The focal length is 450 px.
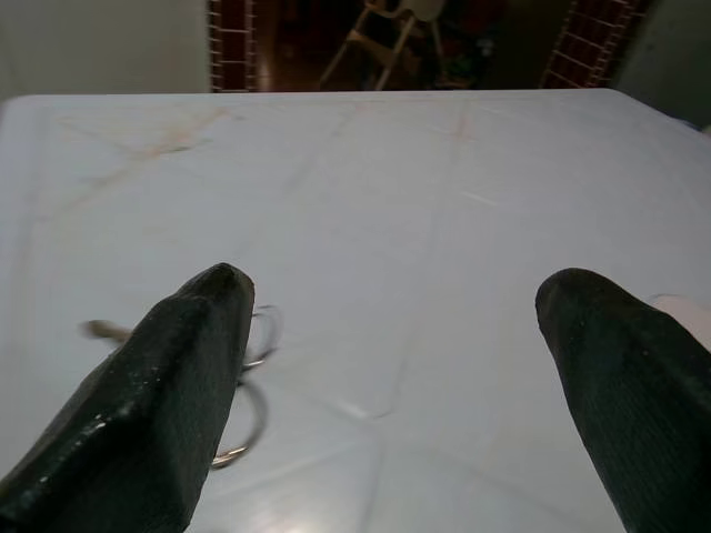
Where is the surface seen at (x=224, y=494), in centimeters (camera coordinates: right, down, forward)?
(-4.7, 8.5, 16.1)

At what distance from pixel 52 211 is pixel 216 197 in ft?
0.314

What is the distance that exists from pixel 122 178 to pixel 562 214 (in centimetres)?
33.3

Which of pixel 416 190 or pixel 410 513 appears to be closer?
pixel 410 513

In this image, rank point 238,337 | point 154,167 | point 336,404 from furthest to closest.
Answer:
1. point 154,167
2. point 336,404
3. point 238,337

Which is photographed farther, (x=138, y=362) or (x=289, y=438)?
(x=289, y=438)

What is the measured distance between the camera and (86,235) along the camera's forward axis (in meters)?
0.257

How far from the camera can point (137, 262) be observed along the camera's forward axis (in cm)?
24.6

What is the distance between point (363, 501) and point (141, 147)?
0.299 metres

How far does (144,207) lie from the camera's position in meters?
0.286

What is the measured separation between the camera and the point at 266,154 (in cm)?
36.1

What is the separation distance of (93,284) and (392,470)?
17.3cm

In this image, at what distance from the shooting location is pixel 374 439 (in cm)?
18.7

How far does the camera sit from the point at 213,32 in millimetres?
735

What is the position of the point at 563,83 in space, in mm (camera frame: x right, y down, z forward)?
(511, -429, 1087)

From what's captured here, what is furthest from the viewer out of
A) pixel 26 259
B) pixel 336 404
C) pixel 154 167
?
pixel 154 167

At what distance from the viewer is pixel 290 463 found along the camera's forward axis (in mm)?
174

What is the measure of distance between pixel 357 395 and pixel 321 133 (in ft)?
0.893

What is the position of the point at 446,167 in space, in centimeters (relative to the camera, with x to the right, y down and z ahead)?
(8.1, -8.2, 39.6)

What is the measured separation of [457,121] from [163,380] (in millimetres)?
475

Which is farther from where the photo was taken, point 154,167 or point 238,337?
point 154,167

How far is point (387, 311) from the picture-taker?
247 millimetres

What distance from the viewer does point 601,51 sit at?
994 millimetres
